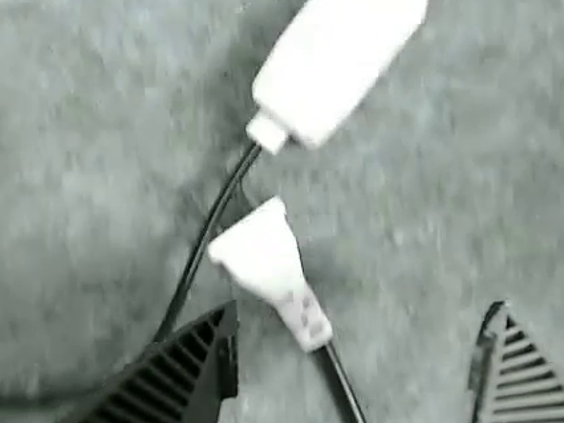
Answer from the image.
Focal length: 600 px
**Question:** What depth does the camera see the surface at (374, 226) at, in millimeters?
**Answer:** Estimated at 167 millimeters.

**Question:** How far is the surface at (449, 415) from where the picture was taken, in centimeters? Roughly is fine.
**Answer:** Maybe 16 centimeters.

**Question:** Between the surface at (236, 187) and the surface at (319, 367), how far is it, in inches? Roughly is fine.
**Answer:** Roughly 2 inches in a straight line.

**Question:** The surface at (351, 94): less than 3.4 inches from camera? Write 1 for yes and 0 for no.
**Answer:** 0

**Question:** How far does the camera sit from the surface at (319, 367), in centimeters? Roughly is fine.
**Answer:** 17 centimeters from the camera.

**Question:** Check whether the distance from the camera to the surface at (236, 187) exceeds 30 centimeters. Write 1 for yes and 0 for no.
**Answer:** 0

